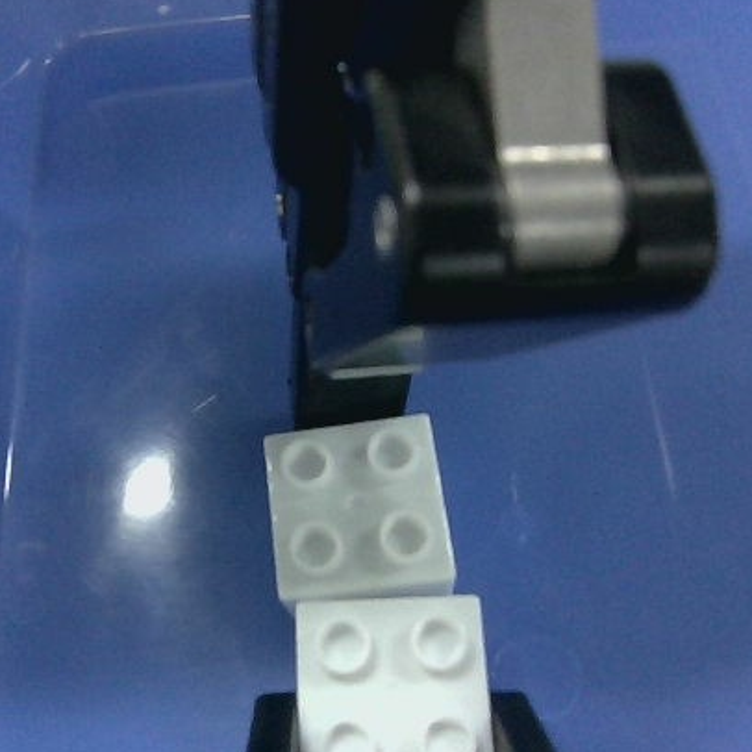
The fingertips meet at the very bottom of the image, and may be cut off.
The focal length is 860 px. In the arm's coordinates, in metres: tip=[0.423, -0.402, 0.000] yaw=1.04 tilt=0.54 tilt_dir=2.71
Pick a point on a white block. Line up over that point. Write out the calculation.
White block: at (391, 686)
Spot straight below the gripper: (391, 745)
Gap right in the picture ≈ 0.000 m
Gap up in the picture ≈ 0.007 m
Picture right, in the arm's axes = (cos(yaw), sin(yaw)) = (cos(1.04), sin(1.04)) = (0.506, 0.862)
Picture up, in the arm's axes = (-sin(yaw), cos(yaw)) = (-0.862, 0.506)
Move = gap right · picture right + gap up · picture up = 0.000 · (0.506, 0.862) + 0.007 · (-0.862, 0.506) = (-0.006, 0.004) m
Target = tip + move = (0.423, -0.402) + (-0.006, 0.004) = (0.417, -0.398) m
Length of the move = √((-0.006)² + 0.004²) = 0.007 m
Already lined up (within 0.02 m)? 0.007 < 0.02, so yes
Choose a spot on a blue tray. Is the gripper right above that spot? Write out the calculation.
Blue tray: at (34, 638)
Spot straight below the gripper: (391, 745)
Gap right in the picture ≈ -0.071 m
Gap up in the picture ≈ 0.022 m
Picture right, in the arm's axes = (cos(yaw), sin(yaw)) = (cos(1.04), sin(1.04)) = (0.506, 0.862)
Picture up, in the arm's axes = (-sin(yaw), cos(yaw)) = (-0.862, 0.506)
Move = gap right · picture right + gap up · picture up = -0.071 · (0.506, 0.862) + 0.022 · (-0.862, 0.506) = (-0.055, -0.050) m
Target = tip + move = (0.423, -0.402) + (-0.055, -0.050) = (0.368, -0.452) m
Length of the move = √((-0.055)² + (-0.050)²) = 0.074 m
Lined up (within 0.02 m)? 0.074 ≥ 0.02, so no
